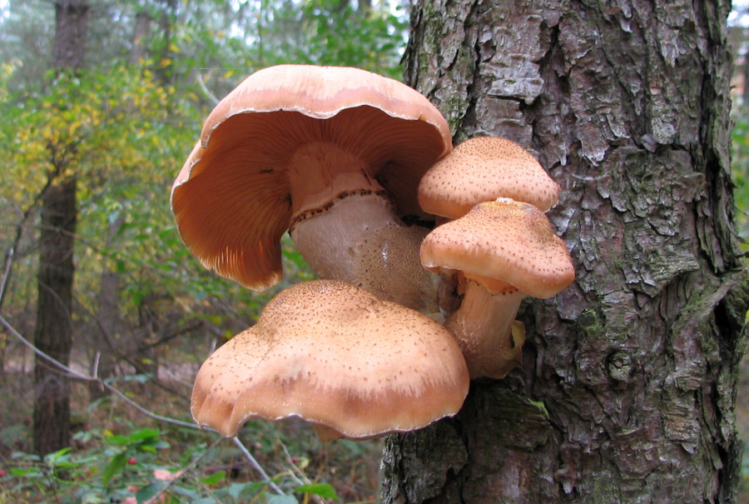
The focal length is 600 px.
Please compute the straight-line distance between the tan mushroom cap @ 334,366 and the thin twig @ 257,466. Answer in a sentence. I get 11.8 inches.
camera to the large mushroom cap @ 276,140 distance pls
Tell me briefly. About 9.4 inches from the camera.
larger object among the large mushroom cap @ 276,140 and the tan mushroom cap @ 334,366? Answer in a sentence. It'd be the large mushroom cap.
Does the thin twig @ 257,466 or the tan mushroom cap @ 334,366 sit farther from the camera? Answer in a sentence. That's the thin twig.
